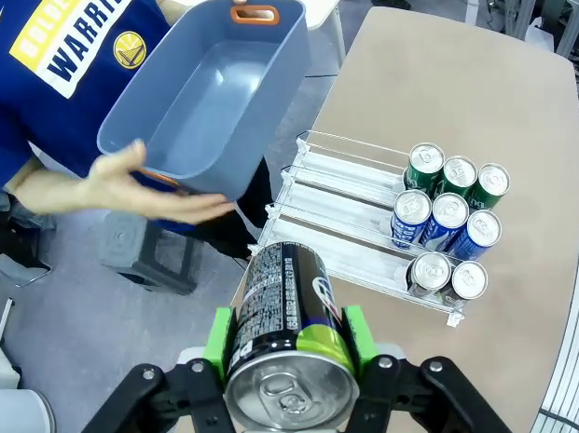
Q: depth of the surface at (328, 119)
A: 68.3cm.
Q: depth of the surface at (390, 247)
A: 55.2cm.
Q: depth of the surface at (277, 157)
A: 178.1cm.
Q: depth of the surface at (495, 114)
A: 59.9cm.
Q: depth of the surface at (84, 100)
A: 41.2cm.
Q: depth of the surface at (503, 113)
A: 59.7cm.
